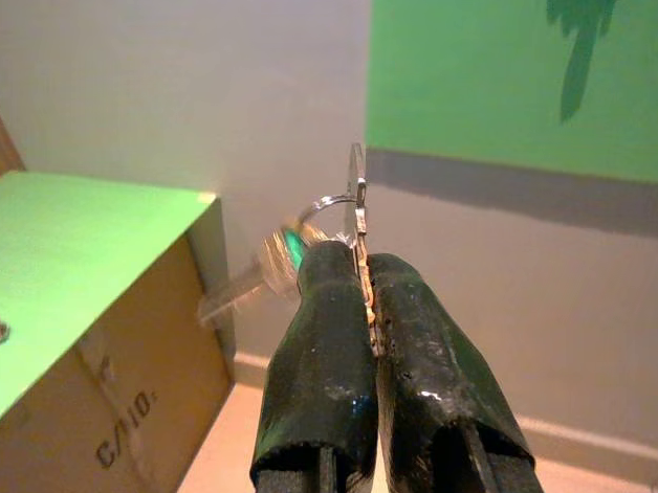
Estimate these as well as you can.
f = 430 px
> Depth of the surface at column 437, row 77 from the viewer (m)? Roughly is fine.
Around 0.48m.
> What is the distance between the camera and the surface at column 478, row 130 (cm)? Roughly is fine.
Around 50cm.
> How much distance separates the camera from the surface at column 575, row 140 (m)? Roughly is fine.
Around 0.47m.
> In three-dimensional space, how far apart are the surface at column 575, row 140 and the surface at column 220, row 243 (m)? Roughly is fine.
Around 0.56m.
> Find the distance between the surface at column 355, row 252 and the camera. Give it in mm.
Around 93mm.
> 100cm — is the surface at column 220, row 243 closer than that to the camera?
Yes.
